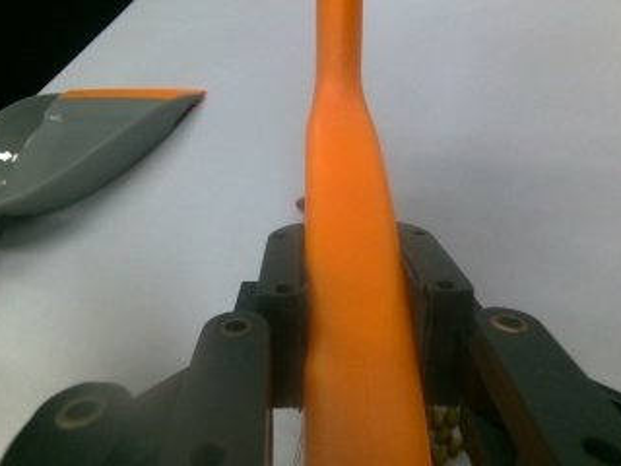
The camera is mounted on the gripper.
Camera distance of the spot at pixel (274, 154)? Measure in cm. Answer: 23.5 cm.
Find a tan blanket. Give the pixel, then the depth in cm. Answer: The camera can't see the tan blanket from here.
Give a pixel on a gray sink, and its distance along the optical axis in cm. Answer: I can't spot any gray sink.
what depth is the spot at pixel (379, 319) at
Measure in cm. Answer: 7.9 cm.
